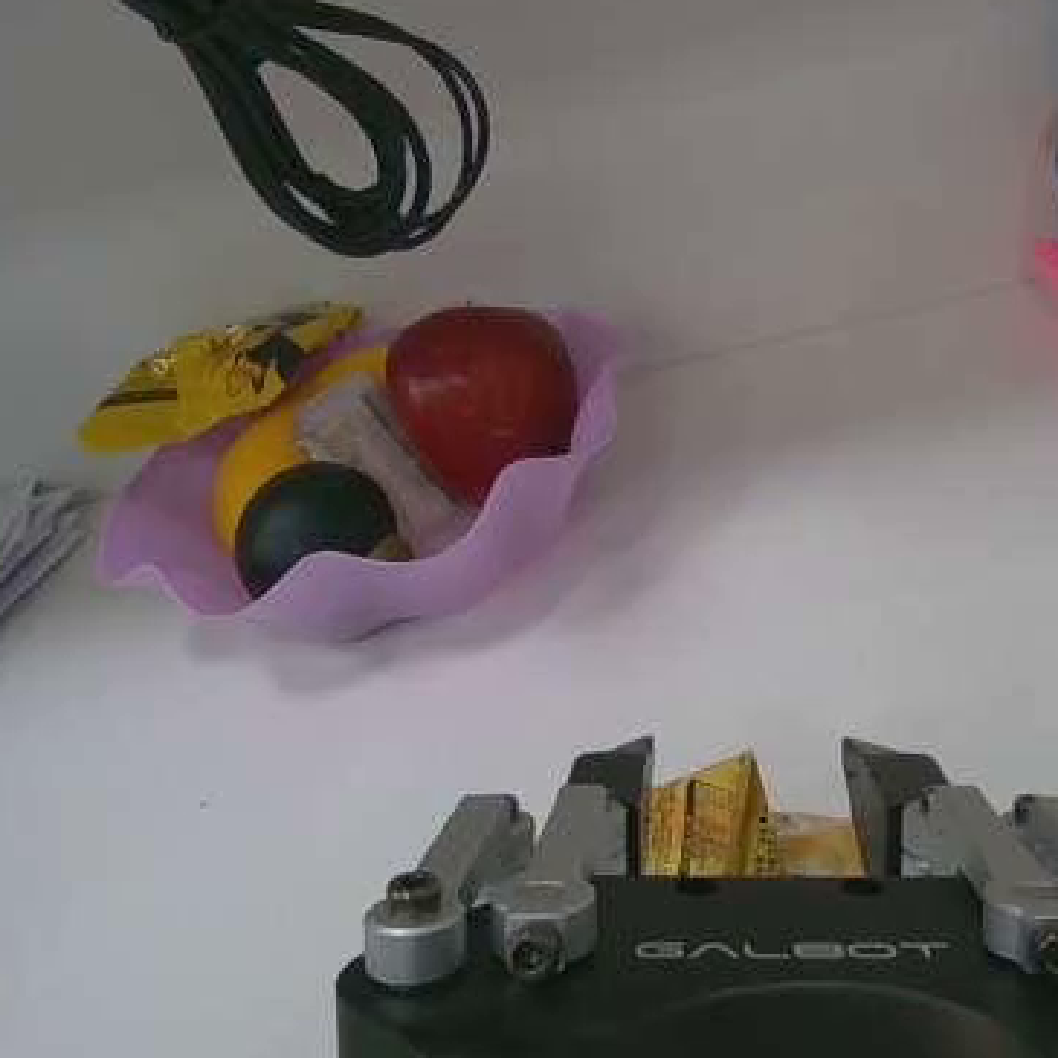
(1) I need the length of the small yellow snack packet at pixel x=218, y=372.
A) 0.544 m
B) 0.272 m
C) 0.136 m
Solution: C
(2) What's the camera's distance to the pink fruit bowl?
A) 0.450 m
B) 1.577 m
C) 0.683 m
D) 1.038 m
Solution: A
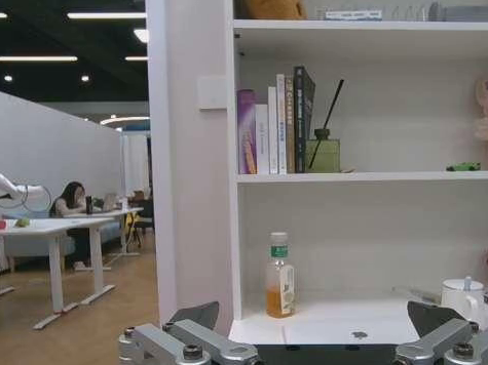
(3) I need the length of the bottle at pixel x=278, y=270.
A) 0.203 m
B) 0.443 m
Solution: A
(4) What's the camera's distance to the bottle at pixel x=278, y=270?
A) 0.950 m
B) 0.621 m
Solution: A
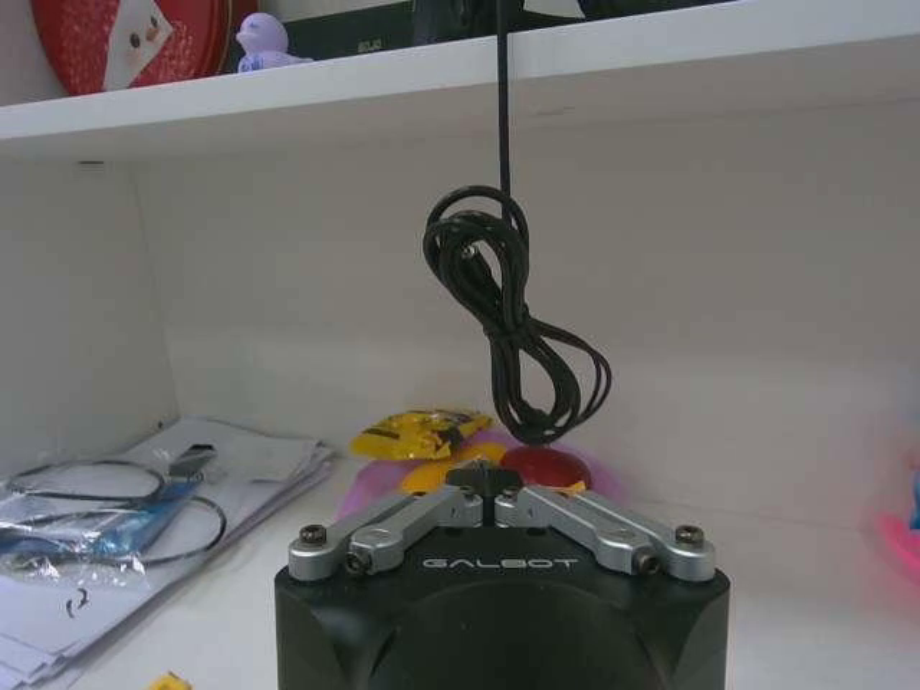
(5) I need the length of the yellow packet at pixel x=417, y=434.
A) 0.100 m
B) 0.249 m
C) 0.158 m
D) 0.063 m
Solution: A
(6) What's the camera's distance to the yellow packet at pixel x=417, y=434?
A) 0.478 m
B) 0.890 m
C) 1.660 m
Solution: A
